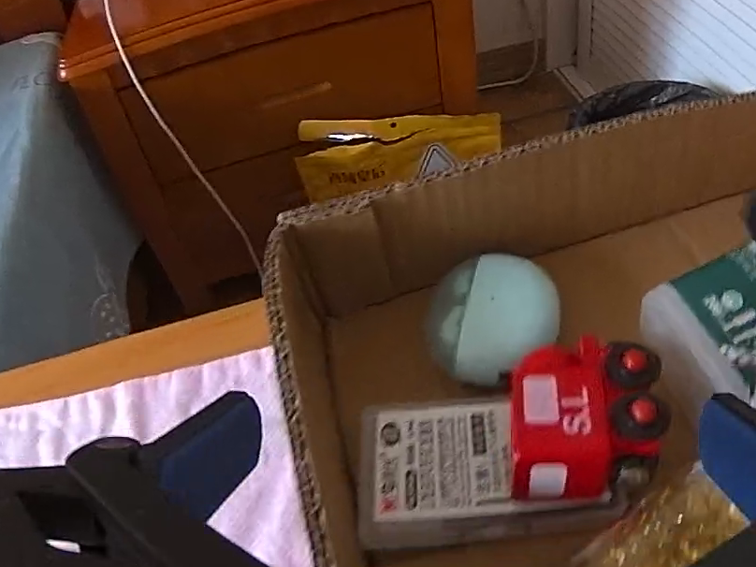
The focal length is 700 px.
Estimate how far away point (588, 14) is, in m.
1.242
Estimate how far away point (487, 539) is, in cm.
21.4
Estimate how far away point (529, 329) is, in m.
0.255
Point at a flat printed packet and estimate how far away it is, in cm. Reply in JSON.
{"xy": [432, 467], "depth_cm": 22.4}
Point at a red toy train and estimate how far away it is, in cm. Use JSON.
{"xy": [581, 421], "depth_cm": 20.1}
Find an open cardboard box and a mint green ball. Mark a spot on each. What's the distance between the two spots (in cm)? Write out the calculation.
Open cardboard box: at (321, 244), depth ≈ 25.9 cm
Mint green ball: at (492, 310), depth ≈ 25.9 cm
Offset in the image plane ≈ 6.9 cm
Depth offset = 25.9 − 25.9 = 0.0 cm
Distance = √(offset in the image plane² + depth offset²) = √(6.9² + 0.0²) = 6.9 cm
